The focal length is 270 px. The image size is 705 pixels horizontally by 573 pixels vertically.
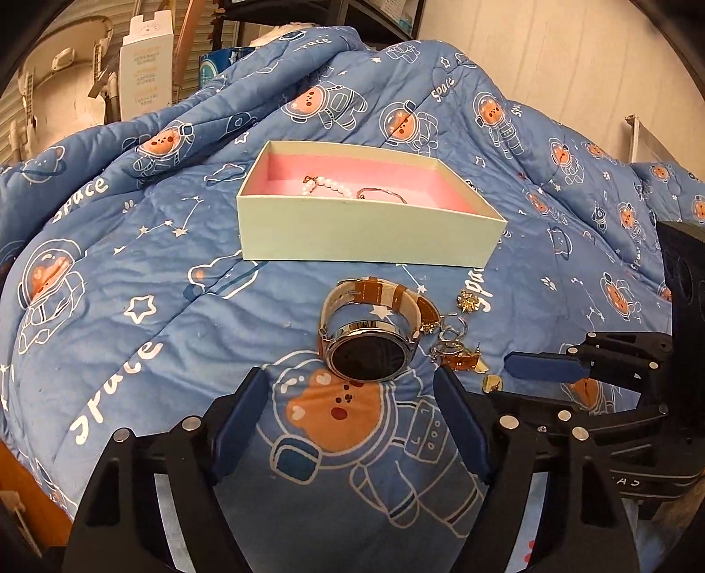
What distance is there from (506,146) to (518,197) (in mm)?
114

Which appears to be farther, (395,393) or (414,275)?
(414,275)

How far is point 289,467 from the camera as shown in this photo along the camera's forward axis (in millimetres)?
91

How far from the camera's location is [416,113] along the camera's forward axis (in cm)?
34.0

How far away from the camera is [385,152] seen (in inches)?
10.74

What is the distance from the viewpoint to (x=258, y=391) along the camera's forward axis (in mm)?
104

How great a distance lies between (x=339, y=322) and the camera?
15.4cm

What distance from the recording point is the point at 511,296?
0.655ft

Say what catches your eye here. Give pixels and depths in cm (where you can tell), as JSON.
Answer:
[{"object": "pearl bracelet", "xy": [326, 187]}, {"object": "blue quilt", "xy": [132, 273], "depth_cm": 14.0}, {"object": "pale green box", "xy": [366, 240], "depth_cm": 18.1}, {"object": "watch", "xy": [368, 340], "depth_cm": 11.8}, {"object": "thin bangle", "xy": [381, 194]}, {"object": "white carton", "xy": [146, 75]}]

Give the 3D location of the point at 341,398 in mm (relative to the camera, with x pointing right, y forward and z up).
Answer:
(-5, 119, -47)

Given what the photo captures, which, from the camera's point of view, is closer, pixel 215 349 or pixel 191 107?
pixel 215 349

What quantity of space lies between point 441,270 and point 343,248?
0.081m

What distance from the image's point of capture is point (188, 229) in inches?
7.32

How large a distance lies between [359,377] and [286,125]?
0.326 meters

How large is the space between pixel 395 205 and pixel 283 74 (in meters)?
0.304

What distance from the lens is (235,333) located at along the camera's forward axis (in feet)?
0.439

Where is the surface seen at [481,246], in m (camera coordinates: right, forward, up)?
(0.106, 0.199, 0.041)

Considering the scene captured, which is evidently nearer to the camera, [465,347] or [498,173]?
[465,347]
